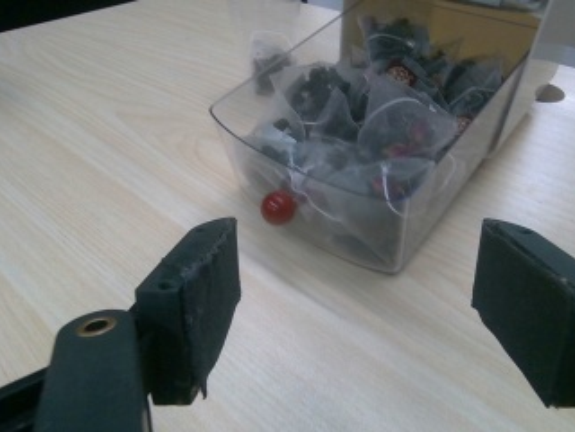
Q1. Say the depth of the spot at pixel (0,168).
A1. 29.0 centimeters.

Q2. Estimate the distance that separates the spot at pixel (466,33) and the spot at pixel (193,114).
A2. 21.9 centimeters.

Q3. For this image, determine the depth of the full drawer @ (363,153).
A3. 19.1 centimeters.

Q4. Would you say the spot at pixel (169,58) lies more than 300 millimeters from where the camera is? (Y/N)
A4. Y.

